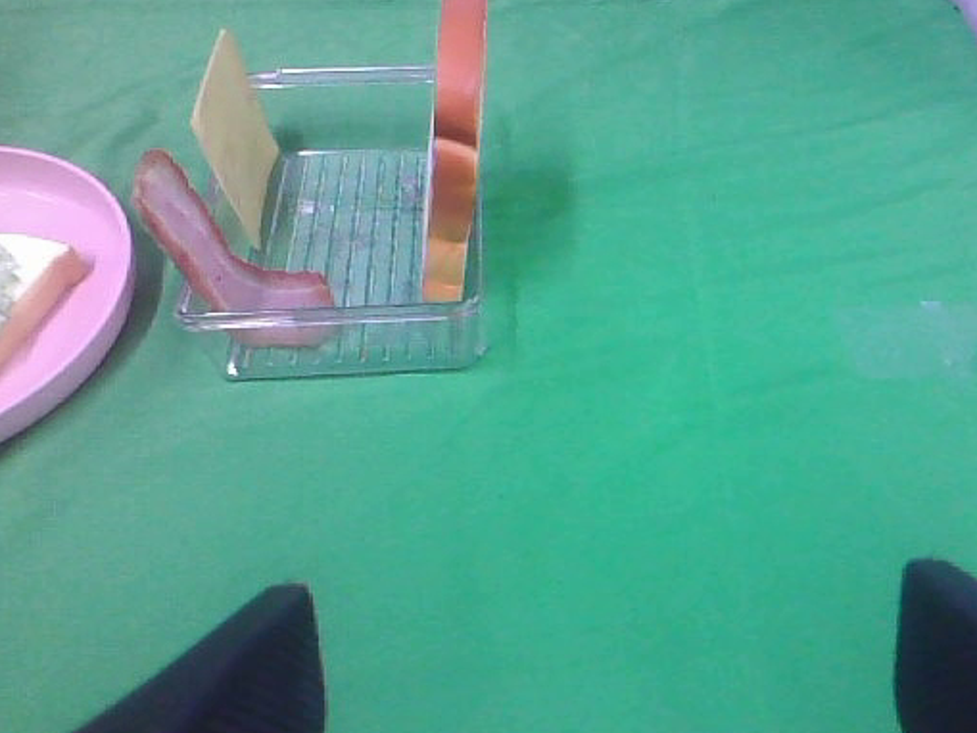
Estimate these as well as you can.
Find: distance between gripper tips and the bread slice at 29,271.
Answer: 44.6 centimeters away.
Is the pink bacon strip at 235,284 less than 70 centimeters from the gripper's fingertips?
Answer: Yes.
